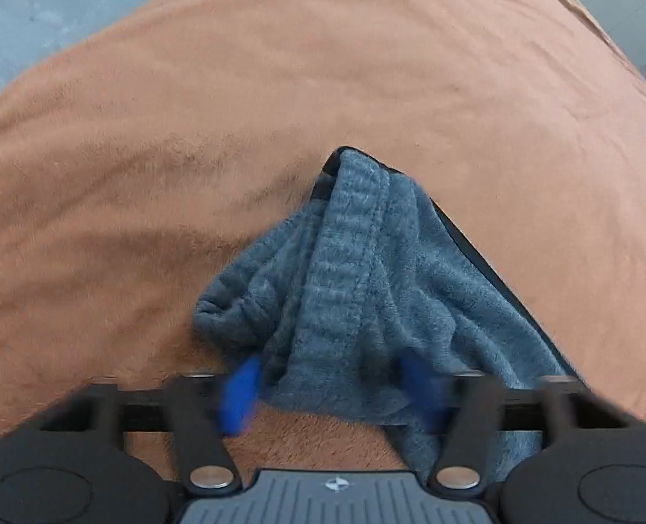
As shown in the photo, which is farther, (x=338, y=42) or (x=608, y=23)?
(x=608, y=23)

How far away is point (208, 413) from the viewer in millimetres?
83

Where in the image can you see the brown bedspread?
(277, 77)

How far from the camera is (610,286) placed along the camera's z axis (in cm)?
31.6

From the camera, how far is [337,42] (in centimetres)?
24.4

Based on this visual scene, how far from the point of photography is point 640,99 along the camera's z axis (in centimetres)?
72.8

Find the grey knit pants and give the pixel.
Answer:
[363, 274]

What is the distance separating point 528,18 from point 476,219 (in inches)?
17.75

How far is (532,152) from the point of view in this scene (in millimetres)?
317

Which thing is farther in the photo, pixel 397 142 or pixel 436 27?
pixel 436 27

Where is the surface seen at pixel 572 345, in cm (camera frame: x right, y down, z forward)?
(17.4, 5.9, 25.6)

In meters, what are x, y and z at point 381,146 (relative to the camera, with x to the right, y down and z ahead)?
(0.032, -0.063, 0.226)

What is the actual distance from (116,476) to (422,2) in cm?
40.6

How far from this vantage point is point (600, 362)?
271 mm

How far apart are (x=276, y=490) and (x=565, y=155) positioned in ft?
1.328

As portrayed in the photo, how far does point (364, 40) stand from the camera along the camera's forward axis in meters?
0.259

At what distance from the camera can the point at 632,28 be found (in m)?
2.025

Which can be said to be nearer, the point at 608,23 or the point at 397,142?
the point at 397,142

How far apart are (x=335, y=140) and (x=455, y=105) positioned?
125mm
